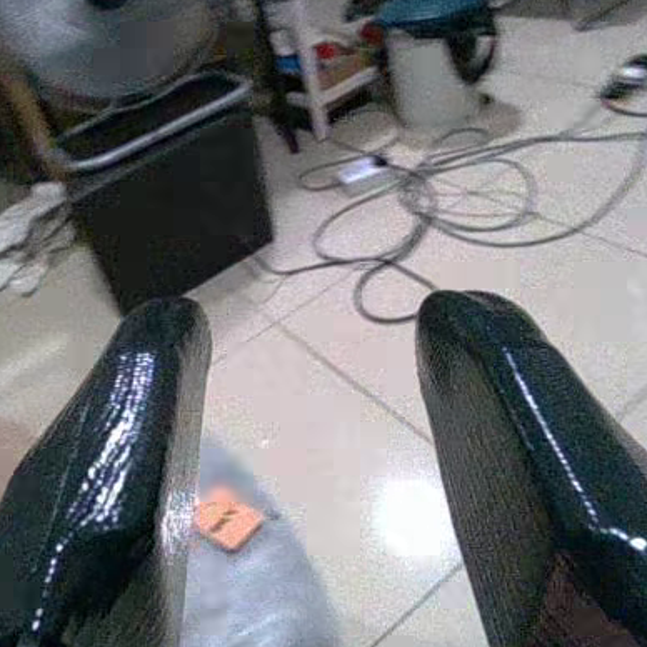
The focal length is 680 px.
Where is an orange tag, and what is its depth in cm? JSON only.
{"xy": [225, 521], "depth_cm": 53.9}
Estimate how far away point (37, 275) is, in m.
1.54
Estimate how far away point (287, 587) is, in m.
0.52
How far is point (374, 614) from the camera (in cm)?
80.6
